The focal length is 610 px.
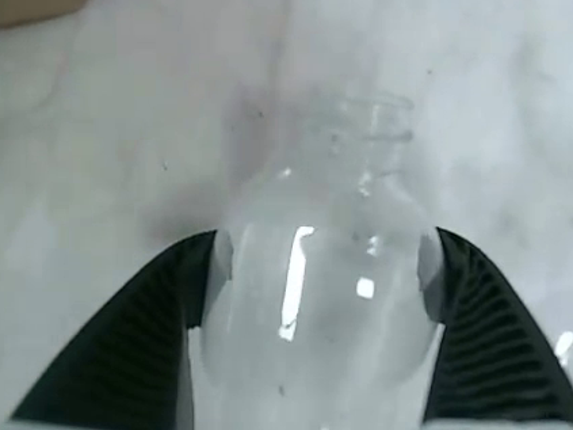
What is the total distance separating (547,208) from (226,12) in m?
0.074

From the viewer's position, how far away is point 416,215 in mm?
122

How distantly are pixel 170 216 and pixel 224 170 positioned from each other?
0.015 meters

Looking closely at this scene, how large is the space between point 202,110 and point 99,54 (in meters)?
0.022

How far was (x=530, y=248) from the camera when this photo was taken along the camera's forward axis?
12.6 cm

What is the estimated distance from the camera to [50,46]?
0.116 m

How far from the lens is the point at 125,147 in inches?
4.81

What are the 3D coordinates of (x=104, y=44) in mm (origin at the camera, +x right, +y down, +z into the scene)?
(-34, -32, 115)

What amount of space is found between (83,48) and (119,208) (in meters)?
0.032

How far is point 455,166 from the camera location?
0.395 feet

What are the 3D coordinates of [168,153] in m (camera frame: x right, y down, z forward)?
(-0.023, -0.012, 0.122)

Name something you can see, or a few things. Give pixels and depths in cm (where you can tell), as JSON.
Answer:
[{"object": "clear open-necked bottle", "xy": [321, 307]}, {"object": "desk", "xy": [79, 129], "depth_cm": 12.1}]

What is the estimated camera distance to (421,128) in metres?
0.118

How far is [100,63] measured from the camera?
0.116 m

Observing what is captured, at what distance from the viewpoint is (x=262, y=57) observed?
114 mm
